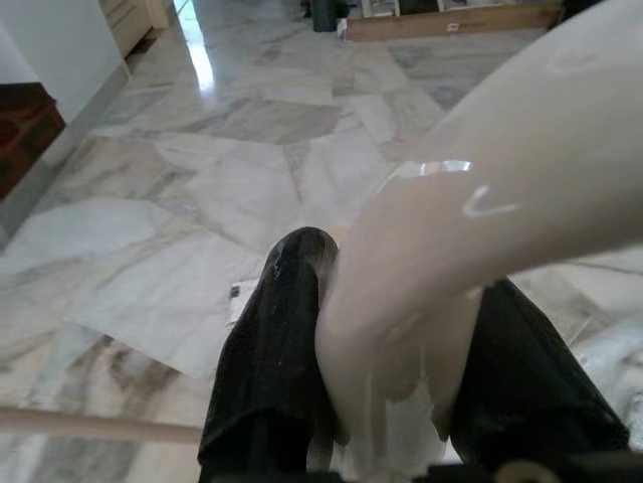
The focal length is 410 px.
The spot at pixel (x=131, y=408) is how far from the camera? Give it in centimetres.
79.1 centimetres.
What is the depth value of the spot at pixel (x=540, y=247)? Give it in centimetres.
6.2 centimetres.
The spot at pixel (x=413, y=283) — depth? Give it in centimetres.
6.8 centimetres.
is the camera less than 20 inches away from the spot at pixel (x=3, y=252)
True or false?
False.
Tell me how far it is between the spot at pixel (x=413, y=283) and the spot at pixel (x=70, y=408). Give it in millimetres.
957 millimetres.
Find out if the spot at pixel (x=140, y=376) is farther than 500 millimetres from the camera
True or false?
True.
